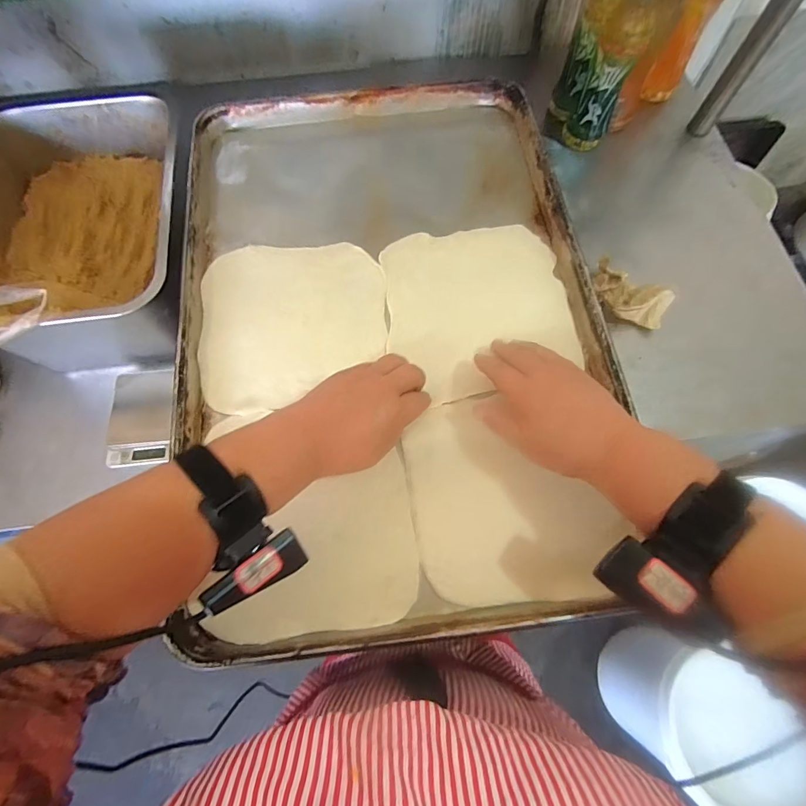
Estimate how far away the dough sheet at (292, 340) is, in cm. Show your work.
Edges: (200, 333), (387, 333)
Physical span ≈ 19.1 cm
Span in the image = 387 − 200 = 187 px
Focal length ≈ 430 px
Distance from the camera = focal length × physical span / span in the image = 430 × 19.1 / 187 = 43.9 cm
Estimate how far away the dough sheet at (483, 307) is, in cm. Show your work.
Edges: (387, 338), (566, 291)
Physical span ≈ 19.2 cm
Span in the image = √((566 − 387)² + (338 − 291)²) = 185 px
Distance from the camera = focal length × physical span / span in the image = 430 × 19.2 / 185 = 44.6 cm
